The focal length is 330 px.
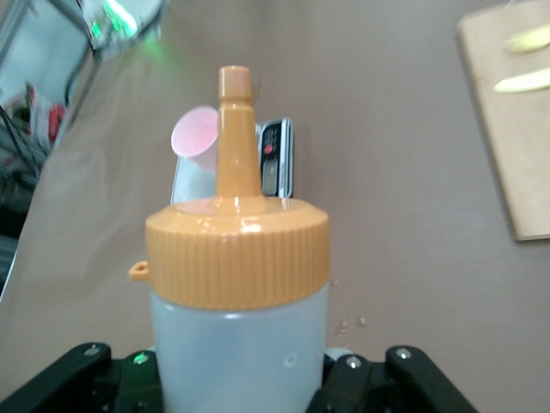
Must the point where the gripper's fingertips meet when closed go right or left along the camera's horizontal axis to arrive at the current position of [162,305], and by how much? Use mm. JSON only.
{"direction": "left", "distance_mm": 18}

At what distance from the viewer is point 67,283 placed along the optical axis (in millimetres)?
604

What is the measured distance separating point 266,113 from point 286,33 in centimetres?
18.2

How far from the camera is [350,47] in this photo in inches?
22.03

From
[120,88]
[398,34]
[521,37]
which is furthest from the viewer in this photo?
[120,88]

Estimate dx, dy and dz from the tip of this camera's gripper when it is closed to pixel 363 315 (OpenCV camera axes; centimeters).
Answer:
(11.4, 6.8, 23.1)

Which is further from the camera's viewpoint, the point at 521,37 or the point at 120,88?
the point at 120,88

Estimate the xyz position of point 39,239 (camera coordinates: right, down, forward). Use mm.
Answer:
(-493, 65, 684)

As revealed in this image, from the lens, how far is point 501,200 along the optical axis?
384 millimetres

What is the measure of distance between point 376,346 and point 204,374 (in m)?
0.34

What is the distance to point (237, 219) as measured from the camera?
0.08 metres

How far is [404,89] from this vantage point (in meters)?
0.49

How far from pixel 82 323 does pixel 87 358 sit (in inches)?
21.74

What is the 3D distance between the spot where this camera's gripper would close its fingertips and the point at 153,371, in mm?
67

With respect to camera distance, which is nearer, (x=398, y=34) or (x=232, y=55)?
(x=398, y=34)

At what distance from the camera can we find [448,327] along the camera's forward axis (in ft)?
1.18

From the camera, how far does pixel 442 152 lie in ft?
1.42

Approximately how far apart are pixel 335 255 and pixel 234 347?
0.37 m

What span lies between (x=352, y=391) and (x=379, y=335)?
31.4 centimetres

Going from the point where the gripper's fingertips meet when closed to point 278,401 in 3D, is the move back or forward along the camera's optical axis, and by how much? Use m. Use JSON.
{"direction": "back", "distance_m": 0.078}

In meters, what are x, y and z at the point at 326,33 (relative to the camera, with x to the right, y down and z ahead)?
(0.087, -0.312, 0.593)

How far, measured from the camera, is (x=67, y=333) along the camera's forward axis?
1.839 feet

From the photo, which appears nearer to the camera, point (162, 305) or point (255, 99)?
point (162, 305)

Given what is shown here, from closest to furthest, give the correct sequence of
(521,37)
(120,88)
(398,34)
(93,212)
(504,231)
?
(504,231)
(521,37)
(398,34)
(93,212)
(120,88)

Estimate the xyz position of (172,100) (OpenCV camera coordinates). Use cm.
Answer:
(-21.8, -22.4, 68.8)

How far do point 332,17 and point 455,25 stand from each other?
21.3cm

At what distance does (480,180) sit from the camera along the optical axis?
40.1cm
